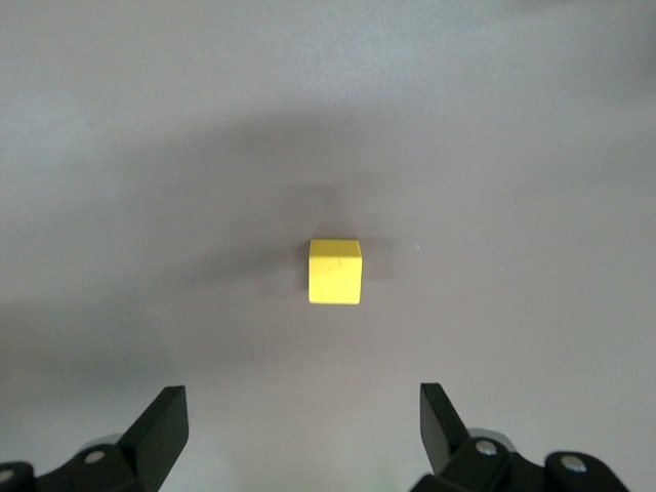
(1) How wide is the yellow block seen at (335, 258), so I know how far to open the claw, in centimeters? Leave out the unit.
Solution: 5.0
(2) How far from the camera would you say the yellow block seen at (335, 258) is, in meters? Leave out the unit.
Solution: 0.379
